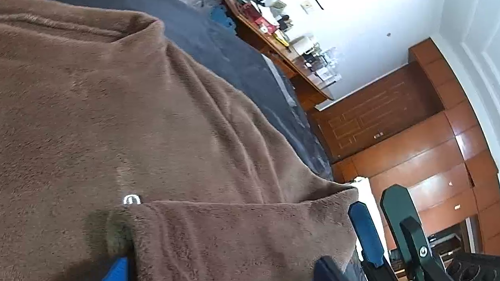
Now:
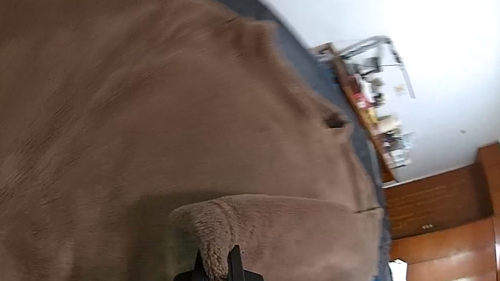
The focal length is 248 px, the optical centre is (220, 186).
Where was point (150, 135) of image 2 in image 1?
out of view
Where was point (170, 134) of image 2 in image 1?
out of view
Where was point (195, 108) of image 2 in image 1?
out of view
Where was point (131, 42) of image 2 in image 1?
out of view
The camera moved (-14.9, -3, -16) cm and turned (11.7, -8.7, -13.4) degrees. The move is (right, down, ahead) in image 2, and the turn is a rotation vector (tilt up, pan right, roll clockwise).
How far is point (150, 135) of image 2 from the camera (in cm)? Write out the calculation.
In image 1: out of view, so can't triangulate
Estimated depth ≈ 17.1 cm
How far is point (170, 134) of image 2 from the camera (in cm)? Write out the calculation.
In image 1: out of view, so can't triangulate
Estimated depth ≈ 18.1 cm
